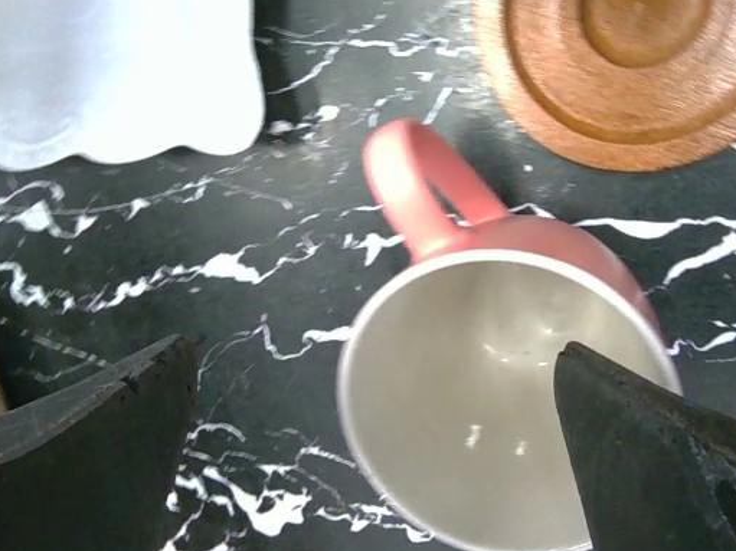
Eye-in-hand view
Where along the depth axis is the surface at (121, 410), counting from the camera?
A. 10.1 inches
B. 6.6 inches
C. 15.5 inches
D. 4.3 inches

D

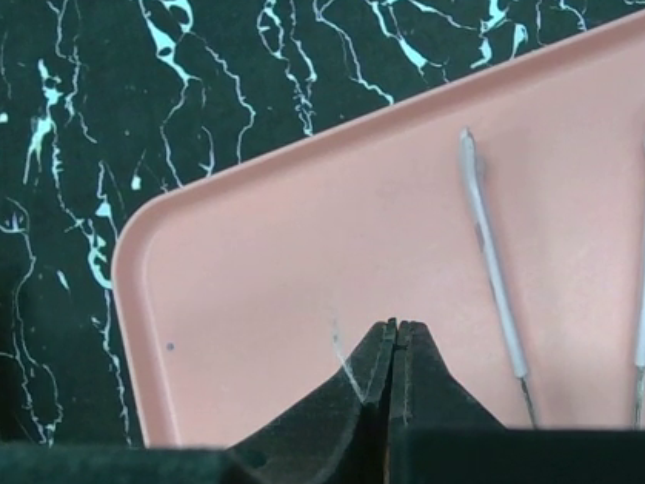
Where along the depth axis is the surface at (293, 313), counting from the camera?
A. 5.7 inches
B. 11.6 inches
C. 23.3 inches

B

